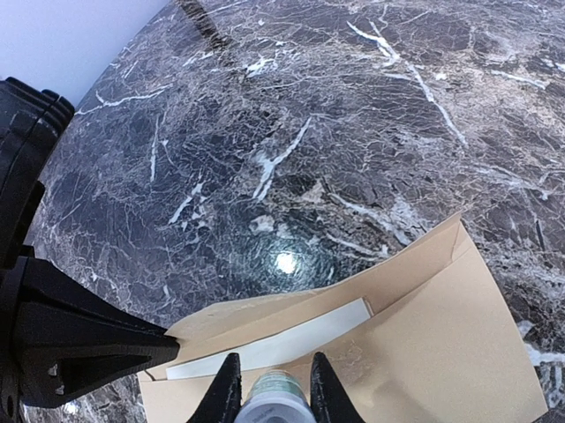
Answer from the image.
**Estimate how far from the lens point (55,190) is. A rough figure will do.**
14 inches.

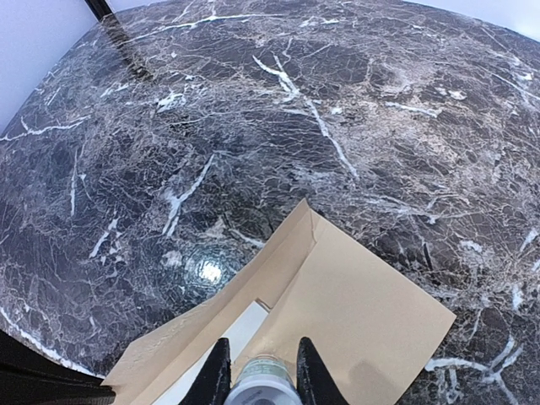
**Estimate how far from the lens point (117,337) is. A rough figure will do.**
7 inches.

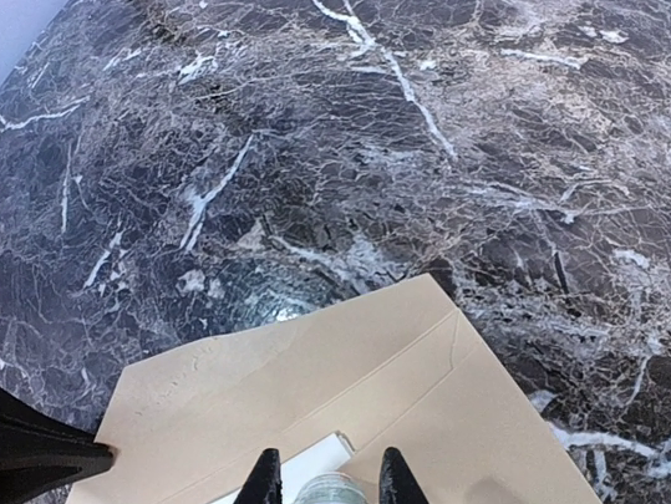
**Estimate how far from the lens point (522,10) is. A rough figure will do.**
8 inches.

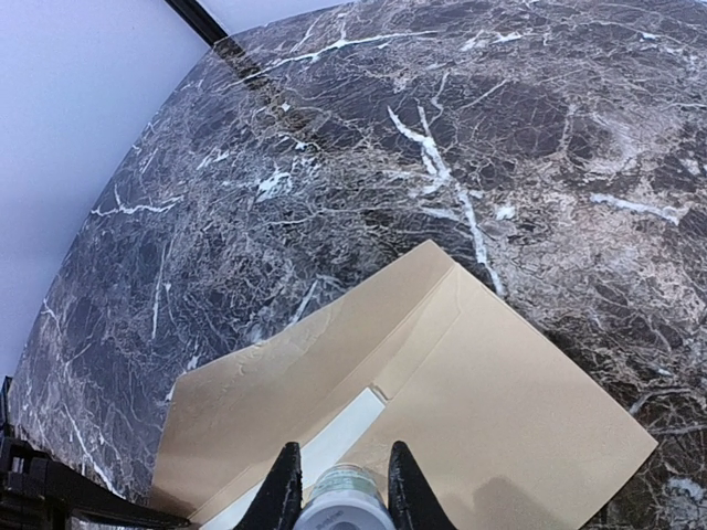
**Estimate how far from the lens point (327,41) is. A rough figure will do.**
13 inches.

